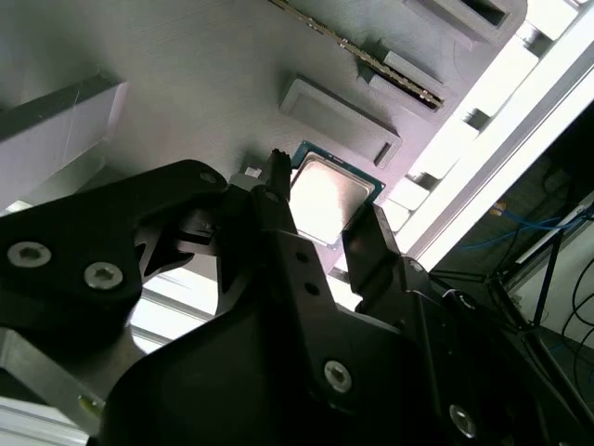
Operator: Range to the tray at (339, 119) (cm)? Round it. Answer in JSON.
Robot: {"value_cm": 17}
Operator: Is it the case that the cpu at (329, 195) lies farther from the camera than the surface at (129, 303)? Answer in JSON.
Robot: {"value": true}
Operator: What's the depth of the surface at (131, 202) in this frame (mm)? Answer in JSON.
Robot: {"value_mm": 91}
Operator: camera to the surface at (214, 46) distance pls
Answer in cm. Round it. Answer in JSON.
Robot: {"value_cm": 16}
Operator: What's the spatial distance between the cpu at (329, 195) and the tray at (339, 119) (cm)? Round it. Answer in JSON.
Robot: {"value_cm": 4}
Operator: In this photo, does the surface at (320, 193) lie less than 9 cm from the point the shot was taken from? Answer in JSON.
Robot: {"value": false}
